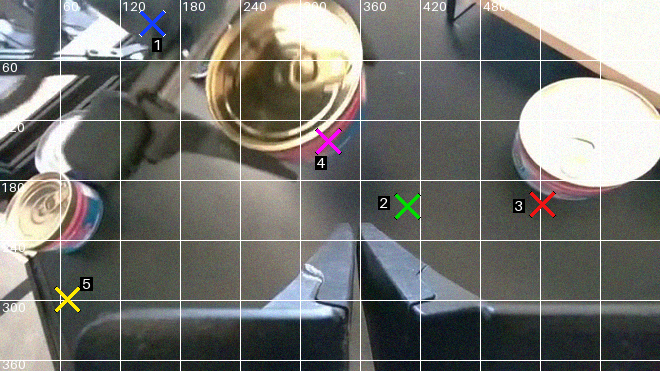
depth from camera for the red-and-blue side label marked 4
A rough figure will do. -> 18 centimetres
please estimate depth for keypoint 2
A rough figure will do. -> 29 centimetres
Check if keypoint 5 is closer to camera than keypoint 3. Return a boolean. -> False
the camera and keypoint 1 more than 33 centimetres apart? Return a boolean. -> False
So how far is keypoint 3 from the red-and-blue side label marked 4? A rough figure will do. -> 20 centimetres
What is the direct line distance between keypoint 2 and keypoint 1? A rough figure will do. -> 23 centimetres
